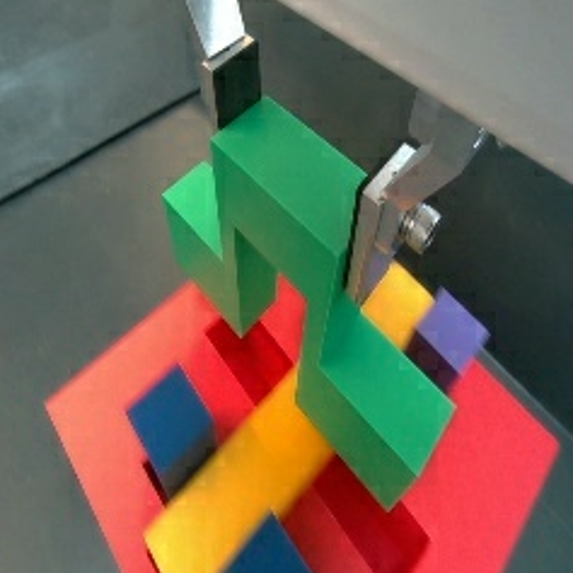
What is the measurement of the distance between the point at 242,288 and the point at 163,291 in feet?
0.53

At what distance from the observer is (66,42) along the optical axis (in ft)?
1.27

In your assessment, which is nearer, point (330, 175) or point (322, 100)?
point (330, 175)

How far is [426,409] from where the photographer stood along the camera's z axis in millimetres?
162

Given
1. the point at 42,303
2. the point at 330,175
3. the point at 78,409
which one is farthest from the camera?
the point at 42,303

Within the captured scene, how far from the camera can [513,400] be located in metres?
0.25

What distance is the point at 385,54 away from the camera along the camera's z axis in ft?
0.24

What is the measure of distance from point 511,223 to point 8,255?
16.87 inches

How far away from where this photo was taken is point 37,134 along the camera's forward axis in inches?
14.78

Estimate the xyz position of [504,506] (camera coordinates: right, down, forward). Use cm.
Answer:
(12.7, 9.7, 22.1)

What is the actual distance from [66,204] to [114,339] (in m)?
0.14

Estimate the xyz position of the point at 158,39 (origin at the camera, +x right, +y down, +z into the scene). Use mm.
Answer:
(-150, -218, 438)

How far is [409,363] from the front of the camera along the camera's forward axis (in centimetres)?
17.2

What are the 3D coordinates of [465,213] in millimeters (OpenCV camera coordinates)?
(146, -44, 311)

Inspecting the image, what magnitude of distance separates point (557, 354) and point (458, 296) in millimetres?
79

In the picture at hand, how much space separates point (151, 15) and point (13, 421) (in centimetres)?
35.5

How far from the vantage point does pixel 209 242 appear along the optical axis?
19.7cm

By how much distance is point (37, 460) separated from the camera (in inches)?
10.25

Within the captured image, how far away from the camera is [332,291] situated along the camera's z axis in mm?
135

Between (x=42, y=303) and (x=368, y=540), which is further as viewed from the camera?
(x=42, y=303)

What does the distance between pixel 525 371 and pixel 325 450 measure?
211 mm

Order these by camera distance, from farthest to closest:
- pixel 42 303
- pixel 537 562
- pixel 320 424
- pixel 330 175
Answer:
pixel 42 303 → pixel 537 562 → pixel 320 424 → pixel 330 175

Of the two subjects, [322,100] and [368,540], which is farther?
[322,100]
